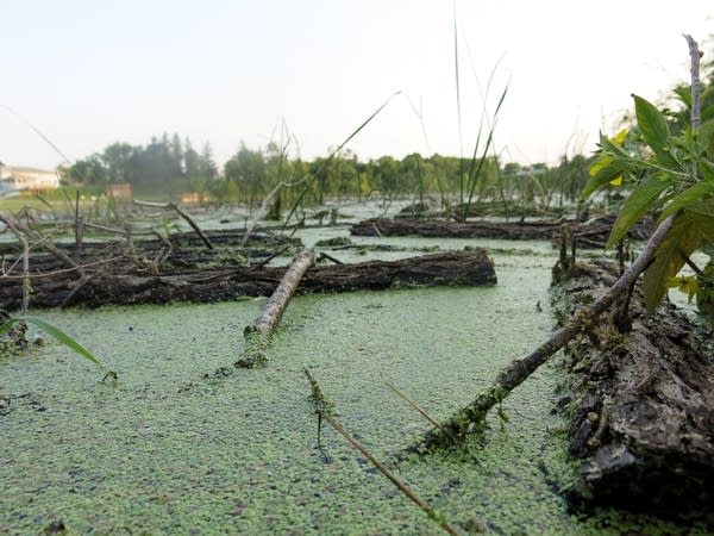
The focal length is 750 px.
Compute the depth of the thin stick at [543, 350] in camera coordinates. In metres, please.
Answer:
About 0.906 m
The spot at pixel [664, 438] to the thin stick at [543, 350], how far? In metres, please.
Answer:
About 0.167 m
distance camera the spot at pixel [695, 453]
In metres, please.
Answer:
About 0.805 m
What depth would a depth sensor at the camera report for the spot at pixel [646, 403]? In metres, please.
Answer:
About 0.849 m
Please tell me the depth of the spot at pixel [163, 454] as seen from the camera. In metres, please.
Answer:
About 0.903 m
